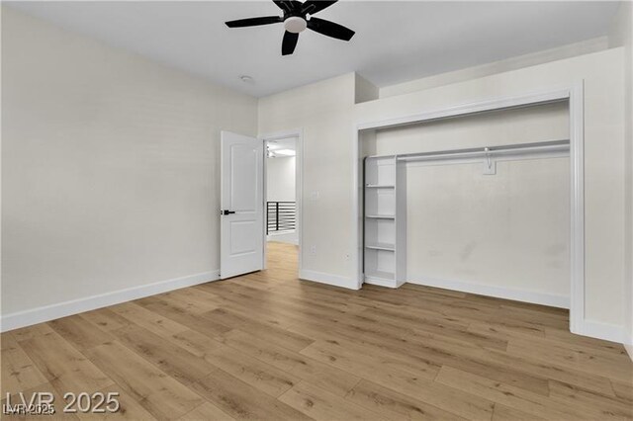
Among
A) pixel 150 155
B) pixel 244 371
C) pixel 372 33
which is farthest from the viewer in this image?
pixel 150 155

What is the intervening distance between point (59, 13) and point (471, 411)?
452cm

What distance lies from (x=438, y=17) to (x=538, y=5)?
32.8 inches

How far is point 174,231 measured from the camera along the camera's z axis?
3908 mm

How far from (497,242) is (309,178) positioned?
102 inches

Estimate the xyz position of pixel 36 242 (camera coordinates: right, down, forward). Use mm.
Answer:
(-2650, 304, 2785)

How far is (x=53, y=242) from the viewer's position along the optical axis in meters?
2.89

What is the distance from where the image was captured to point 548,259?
3.25m

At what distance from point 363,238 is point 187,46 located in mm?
3207

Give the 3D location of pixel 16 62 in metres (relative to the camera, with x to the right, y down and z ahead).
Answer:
(-2.74, -1.35, 2.69)

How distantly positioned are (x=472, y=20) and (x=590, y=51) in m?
1.47

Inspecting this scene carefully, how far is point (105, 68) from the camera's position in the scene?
326cm

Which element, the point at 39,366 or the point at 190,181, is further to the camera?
the point at 190,181

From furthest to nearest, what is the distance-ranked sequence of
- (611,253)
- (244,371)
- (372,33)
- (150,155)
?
(150,155) → (372,33) → (611,253) → (244,371)

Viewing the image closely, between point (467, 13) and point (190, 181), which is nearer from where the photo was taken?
point (467, 13)

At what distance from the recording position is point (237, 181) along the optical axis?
4547mm

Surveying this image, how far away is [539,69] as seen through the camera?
9.08 feet

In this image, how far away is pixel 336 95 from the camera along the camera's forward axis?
4125 millimetres

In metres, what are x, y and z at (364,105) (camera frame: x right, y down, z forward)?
(0.63, -1.38, 3.87)

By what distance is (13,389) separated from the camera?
5.85 feet

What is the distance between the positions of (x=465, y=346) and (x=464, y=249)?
1.70m

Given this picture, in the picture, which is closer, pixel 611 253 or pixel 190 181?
pixel 611 253

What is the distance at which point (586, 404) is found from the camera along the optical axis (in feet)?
5.42
